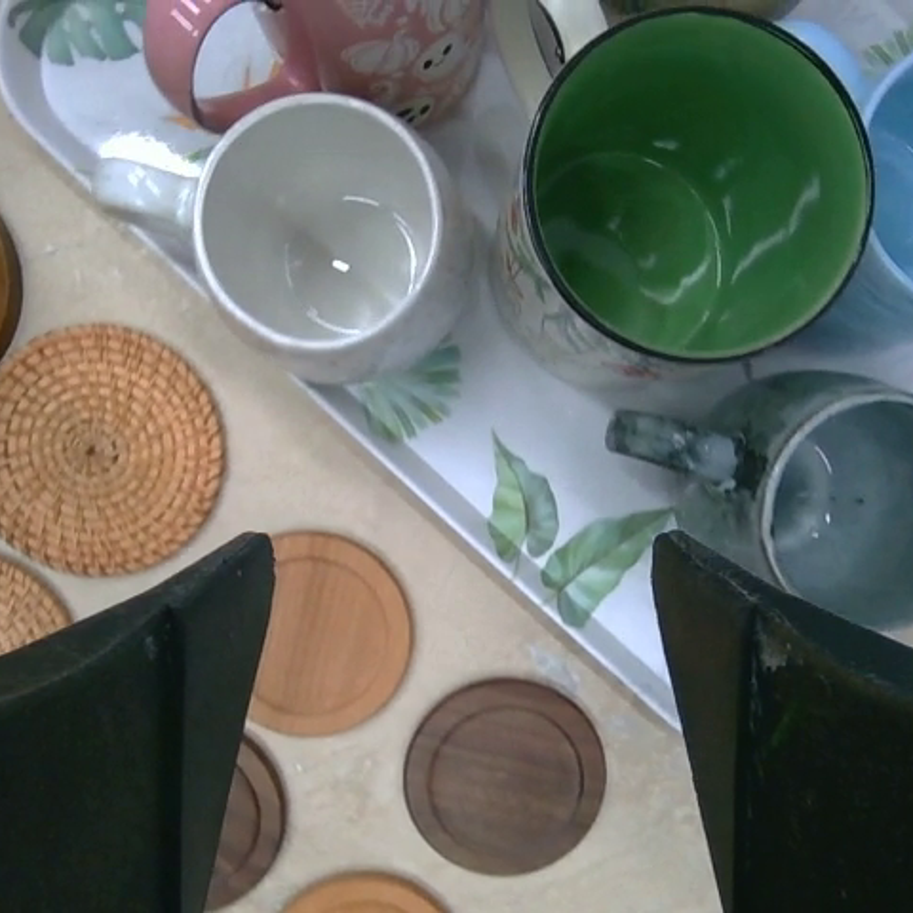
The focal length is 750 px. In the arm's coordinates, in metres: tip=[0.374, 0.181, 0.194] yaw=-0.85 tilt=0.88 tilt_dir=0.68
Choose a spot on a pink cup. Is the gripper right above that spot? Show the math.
Pink cup: pixel (406, 56)
Spot straight below the gripper: (444, 499)
Offset right in the picture ≈ -0.014 m
Offset up in the picture ≈ 0.149 m
Picture right, in the arm's axes = (cos(yaw), sin(yaw)) = (cos(-0.85), sin(-0.85)) = (0.660, -0.751)
Picture up, in the arm's axes = (-sin(yaw), cos(yaw)) = (0.751, 0.660)
Move = offset right × picture right + offset up × picture up = -0.014 × (0.660, -0.751) + 0.149 × (0.751, 0.660) = (0.103, 0.109) m
Goal = tip + move = (0.374, 0.181) + (0.103, 0.109) = (0.477, 0.290) m
Length of the move = √(0.103² + 0.109²) = 0.150 m
Lined up (within 0.02 m)? 0.150 ≥ 0.02, so no
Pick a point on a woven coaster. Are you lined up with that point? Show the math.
Woven coaster: pixel (97, 428)
Spot straight below the gripper: (444, 499)
Offset right in the picture ≈ -0.147 m
Offset up in the picture ≈ 0.029 m
Picture right, in the arm's axes = (cos(yaw), sin(yaw)) = (cos(-0.85), sin(-0.85)) = (0.660, -0.751)
Picture up, in the arm's axes = (-sin(yaw), cos(yaw)) = (0.751, 0.660)
Move = offset right × picture right + offset up × picture up = -0.147 × (0.660, -0.751) + 0.029 × (0.751, 0.660) = (-0.075, 0.130) m
Goal = tip + move = (0.374, 0.181) + (-0.075, 0.130) = (0.299, 0.311) m
Length of the move = √((-0.075)² + 0.130²) = 0.150 m
Lined up (within 0.02 m)? 0.150 ≥ 0.02, so no
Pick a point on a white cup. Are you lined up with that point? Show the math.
White cup: pixel (326, 217)
Spot straight below the gripper: (444, 499)
Offset right in the picture ≈ -0.049 m
Offset up in the picture ≈ 0.116 m
Picture right, in the arm's axes = (cos(yaw), sin(yaw)) = (cos(-0.85), sin(-0.85)) = (0.660, -0.751)
Picture up, in the arm's axes = (-sin(yaw), cos(yaw)) = (0.751, 0.660)
Move = offset right × picture right + offset up × picture up = -0.049 × (0.660, -0.751) + 0.116 × (0.751, 0.660) = (0.055, 0.113) m
Goal = tip + move = (0.374, 0.181) + (0.055, 0.113) = (0.429, 0.294) m
Length of the move = √(0.055² + 0.113²) = 0.126 m
Lined up (within 0.02 m)? 0.126 ≥ 0.02, so no
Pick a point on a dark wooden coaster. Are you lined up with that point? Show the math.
Dark wooden coaster: pixel (506, 761)
Spot straight below the gripper: (444, 499)
Offset right in the picture ≈ 0.027 m
Offset up in the picture ≈ -0.117 m
Picture right, in the arm's axes = (cos(yaw), sin(yaw)) = (cos(-0.85), sin(-0.85)) = (0.660, -0.751)
Picture up, in the arm's axes = (-sin(yaw), cos(yaw)) = (0.751, 0.660)
Move = offset right × picture right + offset up × picture up = 0.027 × (0.660, -0.751) + (-0.117) × (0.751, 0.660) = (-0.070, -0.097) m
Goal = tip + move = (0.374, 0.181) + (-0.070, -0.097) = (0.304, 0.084) m
Length of the move = √((-0.070)² + (-0.097)²) = 0.120 m
Lined up (within 0.02 m)? 0.120 ≥ 0.02, so no
